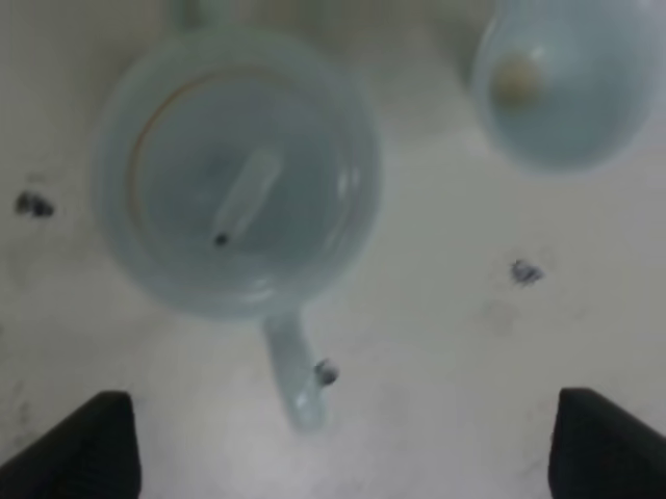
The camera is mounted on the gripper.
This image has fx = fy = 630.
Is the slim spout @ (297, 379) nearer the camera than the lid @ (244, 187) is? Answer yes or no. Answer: no
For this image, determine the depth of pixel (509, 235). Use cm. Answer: 22.9 cm
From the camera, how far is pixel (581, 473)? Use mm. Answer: 111 mm
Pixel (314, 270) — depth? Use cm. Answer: 14.5 cm
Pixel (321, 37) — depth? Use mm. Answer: 202 mm
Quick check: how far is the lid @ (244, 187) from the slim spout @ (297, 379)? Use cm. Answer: 5.2 cm
